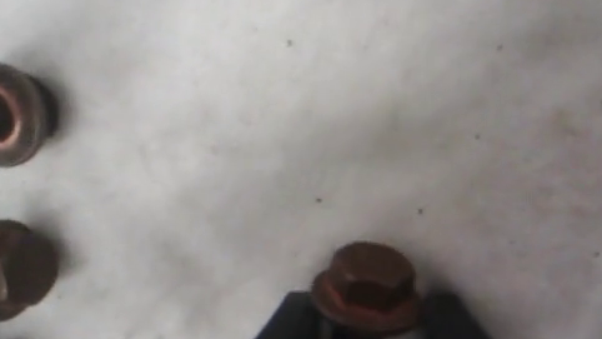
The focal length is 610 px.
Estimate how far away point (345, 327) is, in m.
0.11
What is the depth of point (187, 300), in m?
0.13
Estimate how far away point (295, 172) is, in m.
0.12
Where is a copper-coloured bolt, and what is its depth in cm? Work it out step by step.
Position in the image: (15, 109)
Edges: (14, 69), (14, 165)
Span in the image = 165 − 69 = 96 px
True span ≈ 1.9 cm
Distance from the camera = focal length × true span / span in the image = 610 × 1.9 / 96 = 12.1 cm
